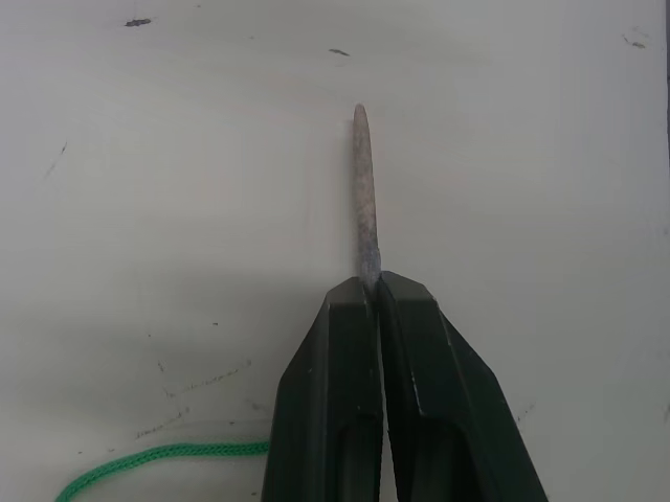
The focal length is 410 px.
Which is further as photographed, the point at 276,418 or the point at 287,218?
the point at 287,218

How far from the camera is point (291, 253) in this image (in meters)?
0.10

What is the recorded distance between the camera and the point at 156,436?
0.09m

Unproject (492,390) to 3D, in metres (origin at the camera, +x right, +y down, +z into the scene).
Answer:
(0.025, 0.022, 0.064)

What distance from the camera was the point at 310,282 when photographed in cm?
10.3

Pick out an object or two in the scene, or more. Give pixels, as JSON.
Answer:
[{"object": "long thin green lace", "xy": [147, 460]}]

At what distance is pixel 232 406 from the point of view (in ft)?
0.31

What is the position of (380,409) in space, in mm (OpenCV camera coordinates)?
(7, 23, 59)

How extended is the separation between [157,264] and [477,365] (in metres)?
0.08

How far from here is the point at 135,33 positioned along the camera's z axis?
0.13 meters

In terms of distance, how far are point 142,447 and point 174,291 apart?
1.39 inches

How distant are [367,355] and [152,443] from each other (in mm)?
59

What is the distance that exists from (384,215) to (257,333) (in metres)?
0.04

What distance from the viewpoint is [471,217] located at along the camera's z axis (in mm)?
107

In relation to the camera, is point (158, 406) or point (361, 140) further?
point (361, 140)

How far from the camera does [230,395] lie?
0.09m

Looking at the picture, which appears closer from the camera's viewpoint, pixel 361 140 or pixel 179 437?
pixel 179 437

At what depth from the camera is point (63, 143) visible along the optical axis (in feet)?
0.38
